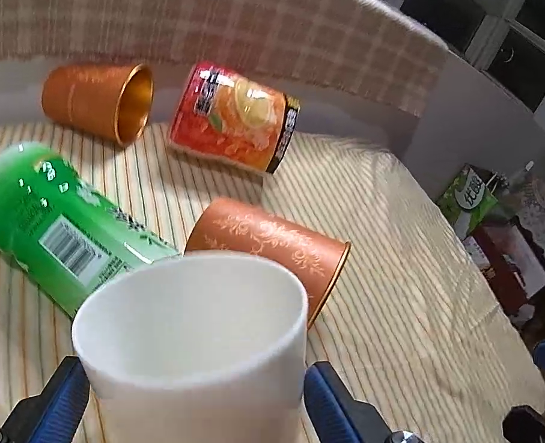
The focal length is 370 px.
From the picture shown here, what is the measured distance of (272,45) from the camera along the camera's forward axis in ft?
1.19

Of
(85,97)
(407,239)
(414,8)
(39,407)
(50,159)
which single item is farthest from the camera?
(414,8)

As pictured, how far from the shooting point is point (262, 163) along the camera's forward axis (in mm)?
309

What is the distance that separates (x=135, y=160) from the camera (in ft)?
0.97

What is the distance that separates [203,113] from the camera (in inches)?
10.85

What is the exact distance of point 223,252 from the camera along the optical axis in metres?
0.20

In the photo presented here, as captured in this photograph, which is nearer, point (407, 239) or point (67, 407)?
point (67, 407)

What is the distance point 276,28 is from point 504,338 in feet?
1.33

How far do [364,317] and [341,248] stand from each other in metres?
0.10

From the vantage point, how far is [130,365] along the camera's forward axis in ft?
0.36

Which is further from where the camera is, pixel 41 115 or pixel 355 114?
pixel 355 114

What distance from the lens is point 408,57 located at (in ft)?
1.47

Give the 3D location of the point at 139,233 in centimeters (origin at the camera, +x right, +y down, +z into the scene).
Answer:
(-6.3, 0.5, 17.0)

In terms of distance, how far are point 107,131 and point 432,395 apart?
0.33 m

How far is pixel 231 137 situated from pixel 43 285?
182mm

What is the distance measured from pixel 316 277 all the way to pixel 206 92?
6.69 inches

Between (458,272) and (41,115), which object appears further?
(458,272)

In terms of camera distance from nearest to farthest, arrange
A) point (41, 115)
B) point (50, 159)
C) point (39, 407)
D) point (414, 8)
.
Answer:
point (39, 407) → point (50, 159) → point (41, 115) → point (414, 8)

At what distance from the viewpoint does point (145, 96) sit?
31.3cm

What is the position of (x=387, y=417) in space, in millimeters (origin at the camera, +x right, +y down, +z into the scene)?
(84, 126, 217)

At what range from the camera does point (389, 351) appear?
10.17 inches

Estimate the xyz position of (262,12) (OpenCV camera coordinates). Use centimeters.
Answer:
(0.0, -20.8, 32.8)
